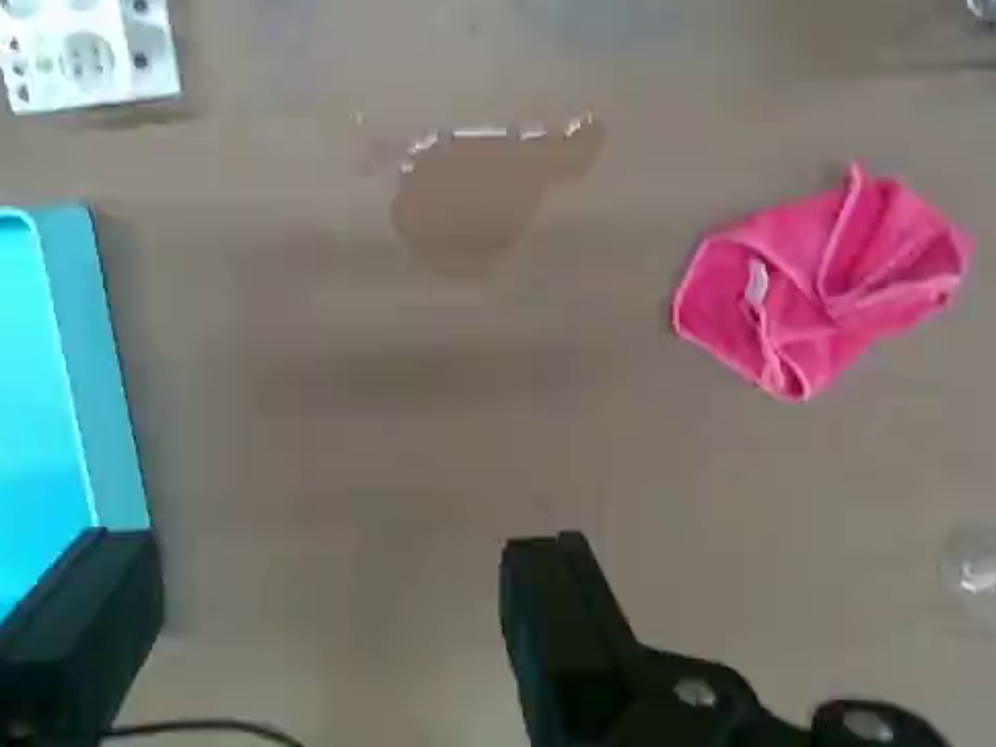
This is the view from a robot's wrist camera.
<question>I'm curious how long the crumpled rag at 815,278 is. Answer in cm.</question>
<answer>17.0 centimeters</answer>
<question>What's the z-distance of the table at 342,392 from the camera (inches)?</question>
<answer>22.5 inches</answer>
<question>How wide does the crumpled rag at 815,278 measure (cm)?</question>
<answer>12.0 centimeters</answer>
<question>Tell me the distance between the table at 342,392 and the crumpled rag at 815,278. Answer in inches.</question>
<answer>13.0 inches</answer>
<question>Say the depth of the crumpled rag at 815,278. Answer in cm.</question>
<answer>52.9 centimeters</answer>
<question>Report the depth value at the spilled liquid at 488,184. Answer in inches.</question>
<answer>21.0 inches</answer>
